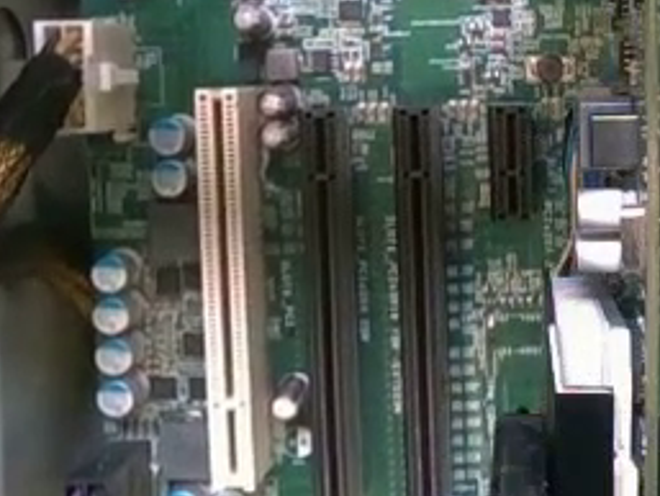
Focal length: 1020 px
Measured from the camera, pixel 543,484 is 0.136 m away.
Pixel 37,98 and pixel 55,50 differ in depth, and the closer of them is pixel 37,98.
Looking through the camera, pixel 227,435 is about 0.226 m away.
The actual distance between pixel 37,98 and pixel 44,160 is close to 0.049 m.
